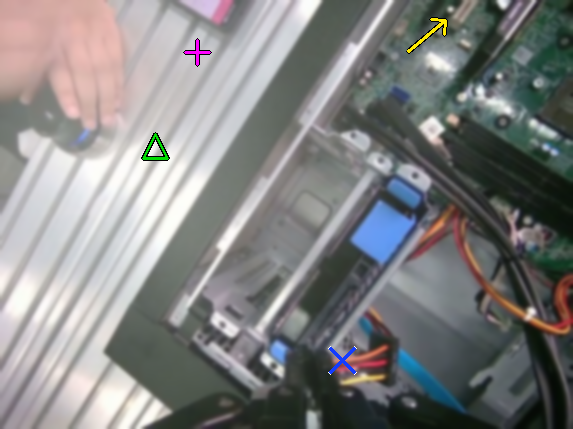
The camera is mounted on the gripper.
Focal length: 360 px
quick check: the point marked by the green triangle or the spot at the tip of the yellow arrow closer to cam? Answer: the spot at the tip of the yellow arrow
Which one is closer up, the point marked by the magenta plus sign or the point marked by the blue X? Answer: the point marked by the blue X
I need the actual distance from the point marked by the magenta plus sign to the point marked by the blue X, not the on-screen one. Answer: 0.326 m
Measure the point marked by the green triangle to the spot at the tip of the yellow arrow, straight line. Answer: 0.297 m
